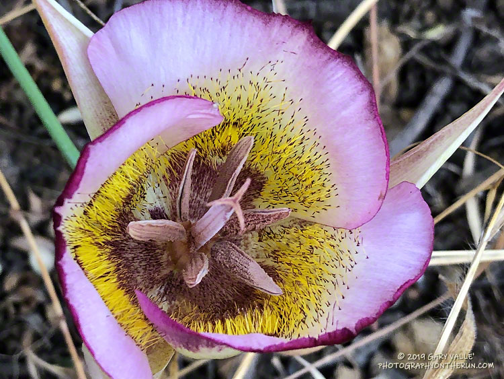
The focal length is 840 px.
Need depth of the dry stick near (432,97) from the camera. A rough figure will do.
15 centimetres.
For this image, determine the depth of the spot at pixel (311,158). A rough figure will do.
11 centimetres.
Say the depth of the pink petal near (364,293). A rough figure will do.
11 centimetres.
What depth would a depth sensor at the camera report for the brown twig near (374,50)? A rough figure will do.
15 centimetres.
From the camera, how far is the flower stamen near (185,188)? A rough figure will do.
11 centimetres.
I'd like the distance from the camera to the dry grass blade near (472,201). A rough figure will do.
15 centimetres.
